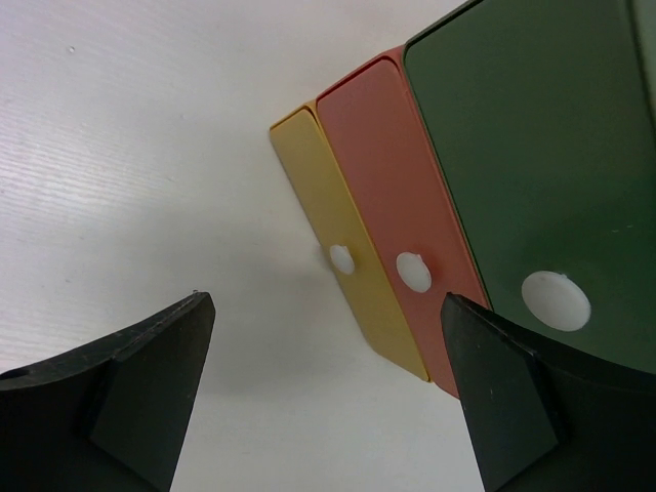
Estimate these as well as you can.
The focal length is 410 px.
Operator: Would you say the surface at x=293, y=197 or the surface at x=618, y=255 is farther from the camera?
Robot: surface at x=293, y=197
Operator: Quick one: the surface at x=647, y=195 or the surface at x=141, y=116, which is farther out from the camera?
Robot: surface at x=141, y=116
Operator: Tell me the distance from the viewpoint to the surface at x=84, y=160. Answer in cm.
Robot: 22.6
